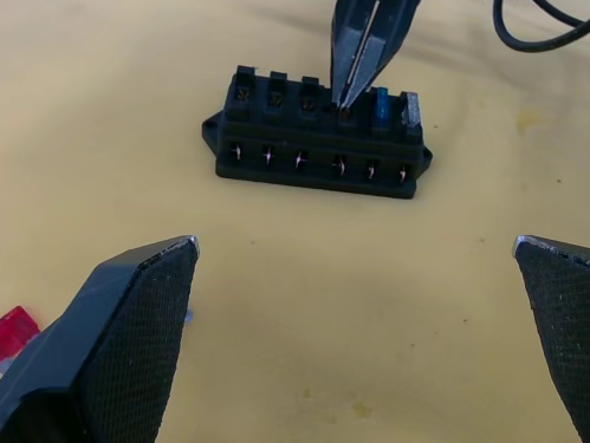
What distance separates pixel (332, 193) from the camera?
22.0 cm
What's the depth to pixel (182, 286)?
9.6 cm
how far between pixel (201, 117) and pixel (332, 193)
8.0 cm
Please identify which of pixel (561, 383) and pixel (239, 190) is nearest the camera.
pixel (561, 383)
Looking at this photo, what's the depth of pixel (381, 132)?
19.9 cm
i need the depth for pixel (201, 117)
24.2 cm
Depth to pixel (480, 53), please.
29.4 cm
